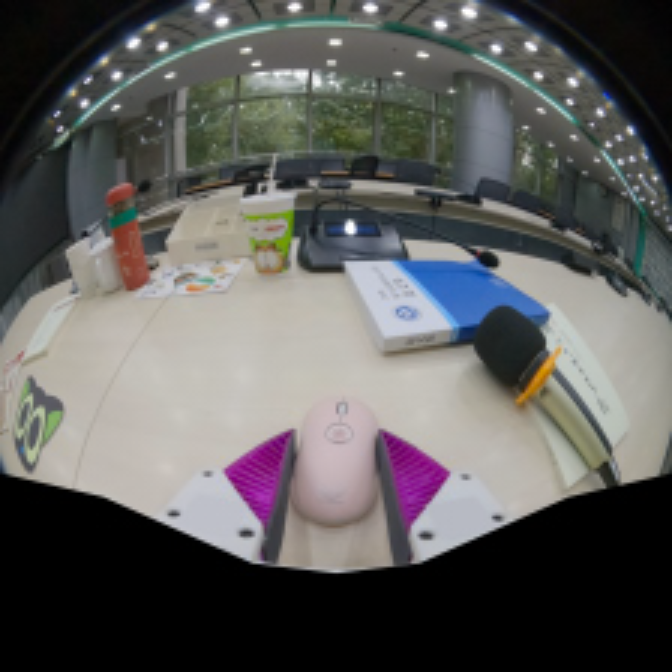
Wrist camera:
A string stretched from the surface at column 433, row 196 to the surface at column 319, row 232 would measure 124 centimeters.
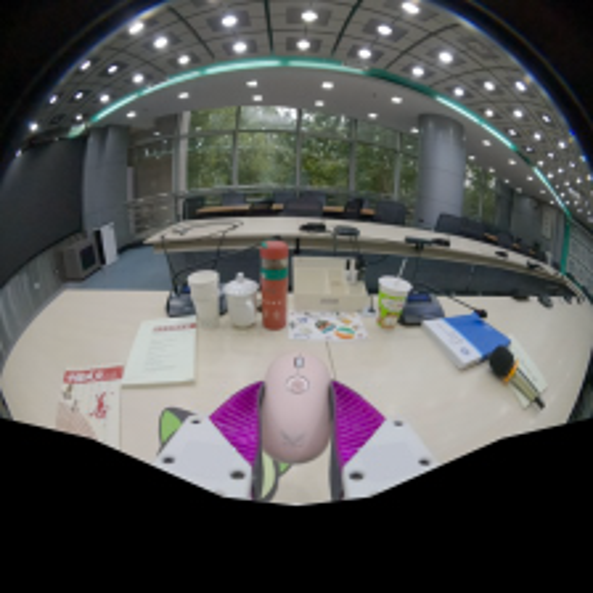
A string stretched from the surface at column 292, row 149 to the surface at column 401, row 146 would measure 270 centimeters.
